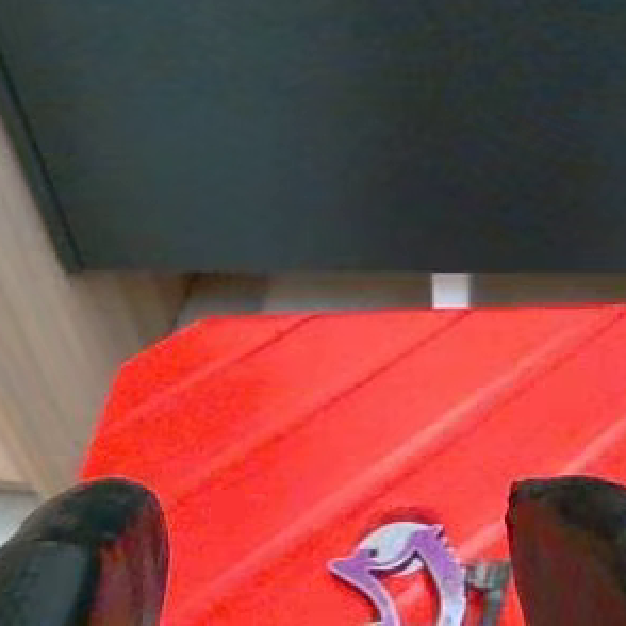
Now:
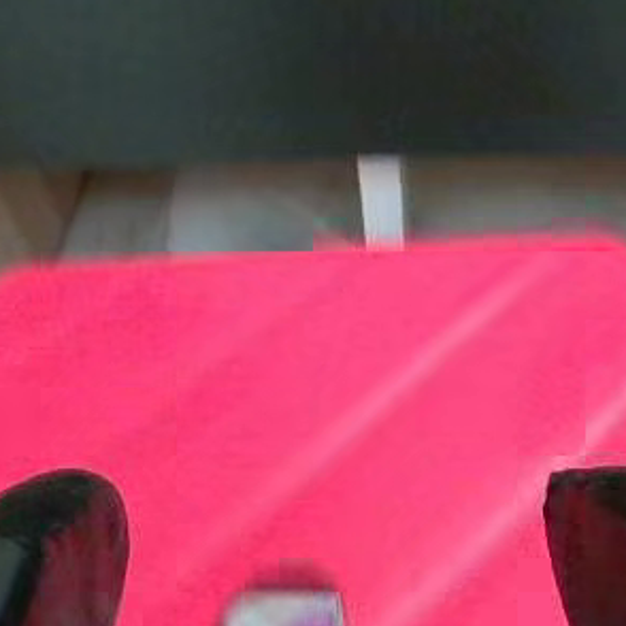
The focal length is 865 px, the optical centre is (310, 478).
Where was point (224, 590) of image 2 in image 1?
[362, 515]
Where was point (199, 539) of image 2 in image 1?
[344, 482]
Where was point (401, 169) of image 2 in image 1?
[469, 282]
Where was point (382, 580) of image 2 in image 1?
[473, 510]
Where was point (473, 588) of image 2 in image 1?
hidden
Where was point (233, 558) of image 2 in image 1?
[368, 495]
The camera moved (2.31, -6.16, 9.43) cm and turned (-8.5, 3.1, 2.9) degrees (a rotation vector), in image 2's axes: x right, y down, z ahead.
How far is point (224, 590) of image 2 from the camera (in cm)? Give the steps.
Match in image 1: (362, 515)
Lens distortion: small
With the camera's turn undone = (362, 515) rotated by (8.5, -3.1, -2.9) degrees = (314, 385)
Disparity in y = 385 − 590 = -205 px
Pixels from centre = 385 − 478 = -93 px
Depth = (focal length × move down − pixels from centre × move ahead) ÷ disparity = (865 × (-6.16) − (-93) × 9.43) ÷ (-205) = (-5328.4 − (-876.99)) ÷ (-205) = -4451.41 ÷ (-205) = 21.7 cm
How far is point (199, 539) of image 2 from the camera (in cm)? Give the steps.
Match in image 1: (344, 482)
Lens distortion: small
With the camera's turn undone = (344, 482) rotated by (8.5, -3.1, -2.9) degrees = (294, 352)
Disparity in y = 352 − 539 = -187 px
Pixels from centre = 352 − 478 = -126 px
Depth = (focal length × move down − pixels from centre × move ahead) ÷ disparity = (865 × (-6.16) − (-126) × 9.43) ÷ (-187) = (-5328.4 − (-1188.18)) ÷ (-187) = -4140.22 ÷ (-187) = 22.1 cm
